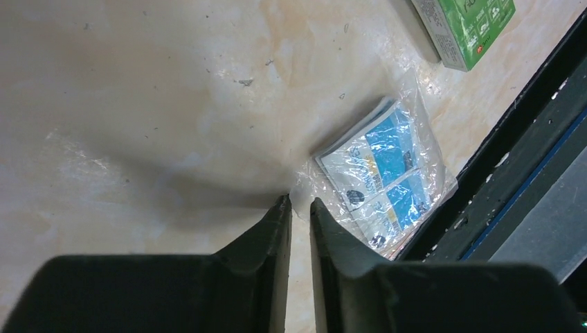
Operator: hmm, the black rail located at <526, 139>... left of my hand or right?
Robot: right
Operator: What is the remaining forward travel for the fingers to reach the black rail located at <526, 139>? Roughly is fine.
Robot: 9 cm
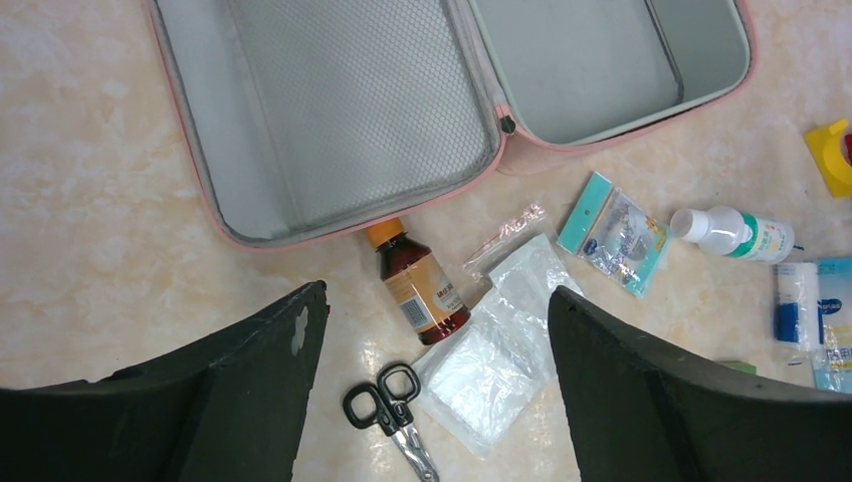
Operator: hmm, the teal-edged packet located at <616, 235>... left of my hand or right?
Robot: right
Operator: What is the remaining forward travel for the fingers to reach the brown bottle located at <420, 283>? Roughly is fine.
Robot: 10 cm
